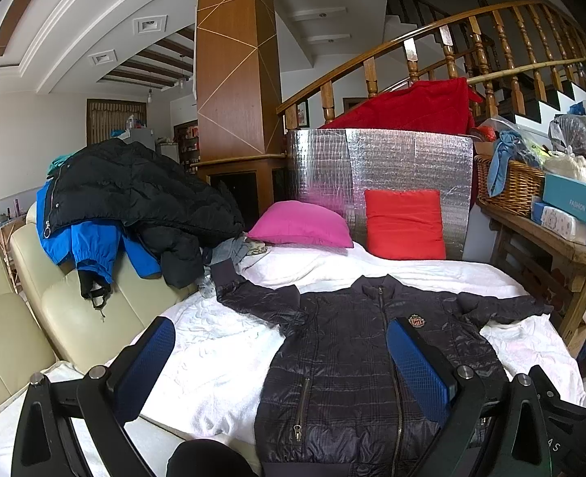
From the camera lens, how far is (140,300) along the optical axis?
24.33 inches

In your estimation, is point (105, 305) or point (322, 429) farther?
point (105, 305)

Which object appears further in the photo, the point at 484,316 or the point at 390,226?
the point at 390,226

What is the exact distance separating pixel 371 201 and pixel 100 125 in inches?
185.71

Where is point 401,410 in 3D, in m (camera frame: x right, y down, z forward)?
(0.190, 0.287, 0.320)

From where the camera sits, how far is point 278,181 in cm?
132.2

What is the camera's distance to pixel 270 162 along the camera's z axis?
3.916 feet

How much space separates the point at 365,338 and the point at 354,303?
156 millimetres

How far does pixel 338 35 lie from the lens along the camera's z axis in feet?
10.23

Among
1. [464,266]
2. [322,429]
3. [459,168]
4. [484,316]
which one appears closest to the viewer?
[322,429]

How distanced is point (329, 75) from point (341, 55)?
375.2cm

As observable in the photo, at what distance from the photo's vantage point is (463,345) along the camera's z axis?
0.45 metres

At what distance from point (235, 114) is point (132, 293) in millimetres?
963

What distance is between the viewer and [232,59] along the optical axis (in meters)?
1.03

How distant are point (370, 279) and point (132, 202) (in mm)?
786

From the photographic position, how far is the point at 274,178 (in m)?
1.25

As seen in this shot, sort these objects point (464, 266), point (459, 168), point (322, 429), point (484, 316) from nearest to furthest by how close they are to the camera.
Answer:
point (322, 429) → point (484, 316) → point (464, 266) → point (459, 168)

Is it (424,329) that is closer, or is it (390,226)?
(424,329)

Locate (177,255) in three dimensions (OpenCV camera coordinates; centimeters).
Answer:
(-35.0, 5.0, 69.9)

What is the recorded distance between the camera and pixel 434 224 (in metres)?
1.09

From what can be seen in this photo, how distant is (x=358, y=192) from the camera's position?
1297 mm

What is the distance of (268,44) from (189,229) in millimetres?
1155

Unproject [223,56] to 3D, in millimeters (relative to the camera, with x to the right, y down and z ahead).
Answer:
(-350, -974, 1032)
